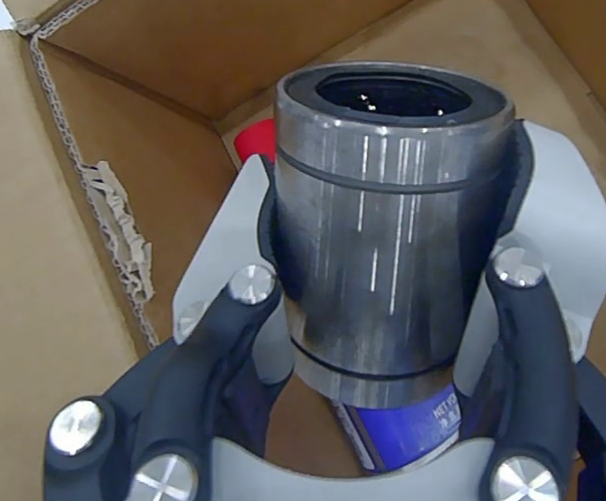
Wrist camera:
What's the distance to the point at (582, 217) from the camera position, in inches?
It's roughly 3.2 in from the lens.
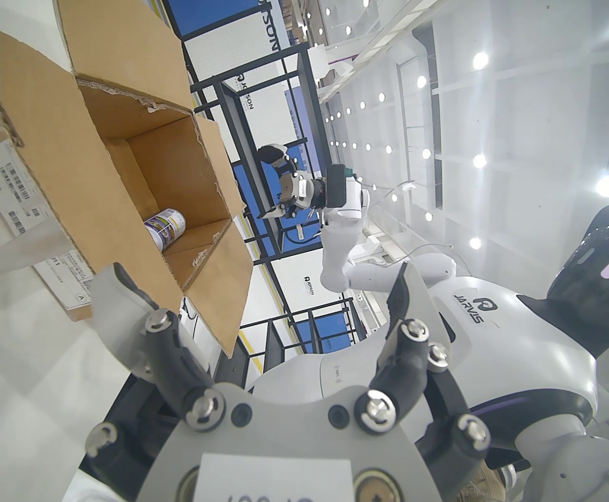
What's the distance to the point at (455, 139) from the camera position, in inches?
It's roughly 161.0 in from the lens.
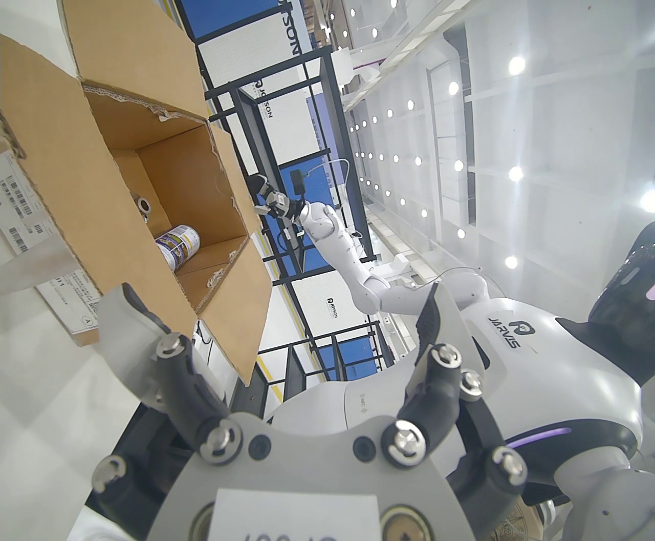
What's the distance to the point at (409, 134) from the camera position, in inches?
It's roughly 215.9 in from the lens.
